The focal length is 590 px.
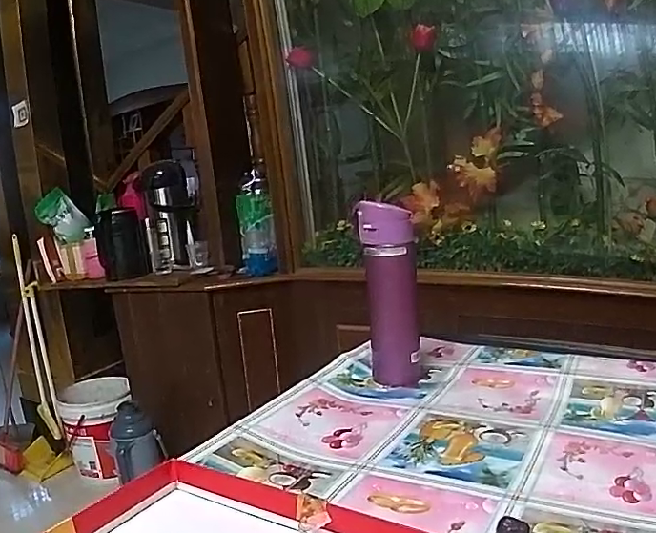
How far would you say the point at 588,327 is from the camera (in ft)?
4.394

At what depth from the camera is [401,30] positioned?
4.999 feet

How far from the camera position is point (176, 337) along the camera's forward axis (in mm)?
1751

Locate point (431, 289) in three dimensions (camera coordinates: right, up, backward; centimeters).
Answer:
(26.8, -5.2, -151.2)

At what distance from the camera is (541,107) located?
4.621 feet

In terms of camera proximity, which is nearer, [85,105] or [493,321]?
[493,321]

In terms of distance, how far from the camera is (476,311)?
146.6 centimetres

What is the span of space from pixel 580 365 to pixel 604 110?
2.991 ft

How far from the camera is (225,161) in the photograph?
1818 mm

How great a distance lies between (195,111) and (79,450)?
1.256 m

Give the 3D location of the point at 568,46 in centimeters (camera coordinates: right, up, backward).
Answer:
(62.5, 58.1, -134.4)

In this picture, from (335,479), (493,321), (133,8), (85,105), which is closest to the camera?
(335,479)

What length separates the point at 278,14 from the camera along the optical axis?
166.7 centimetres

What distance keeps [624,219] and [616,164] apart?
0.454 ft

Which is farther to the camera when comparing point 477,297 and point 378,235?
point 477,297

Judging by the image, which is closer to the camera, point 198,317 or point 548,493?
point 548,493

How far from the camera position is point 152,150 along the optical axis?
7.273 feet

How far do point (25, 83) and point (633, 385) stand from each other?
7.196 feet

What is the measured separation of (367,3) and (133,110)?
4.528 m

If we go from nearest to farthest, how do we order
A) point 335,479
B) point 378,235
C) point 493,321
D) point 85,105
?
point 335,479, point 378,235, point 493,321, point 85,105

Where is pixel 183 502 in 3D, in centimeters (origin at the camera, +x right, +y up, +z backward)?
(-11.6, -19.1, -44.1)

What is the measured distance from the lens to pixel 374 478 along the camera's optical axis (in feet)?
1.596

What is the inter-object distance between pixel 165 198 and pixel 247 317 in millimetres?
589
